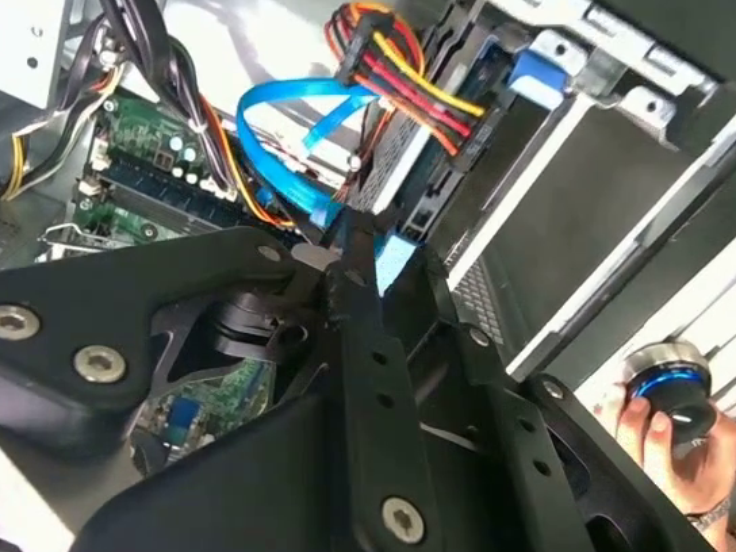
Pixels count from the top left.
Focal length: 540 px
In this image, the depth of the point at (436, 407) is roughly 11.0 centimeters.
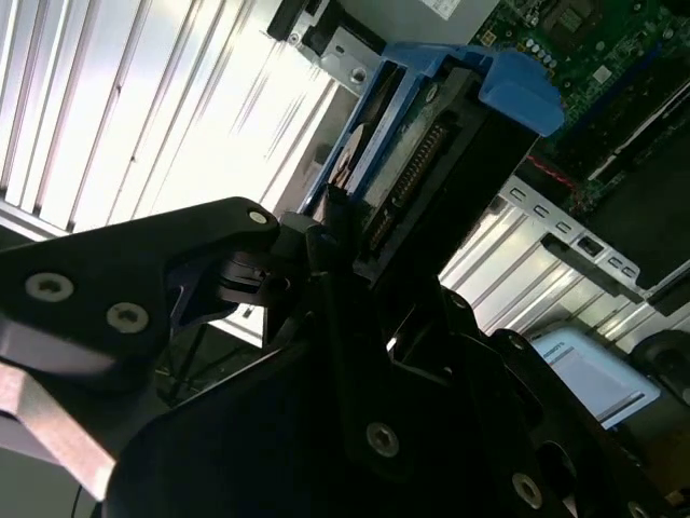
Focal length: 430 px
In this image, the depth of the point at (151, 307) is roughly 7.3 centimeters.
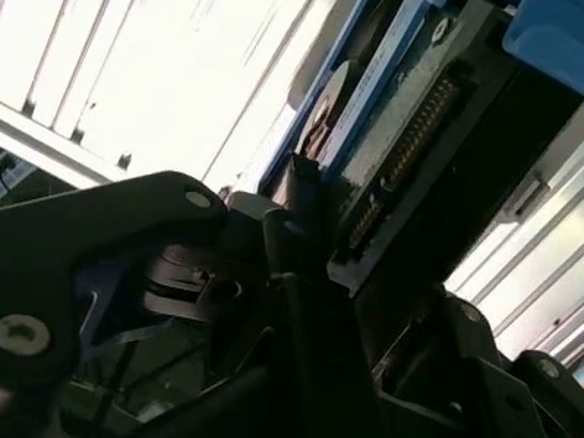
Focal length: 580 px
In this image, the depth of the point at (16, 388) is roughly 6.3 centimeters.
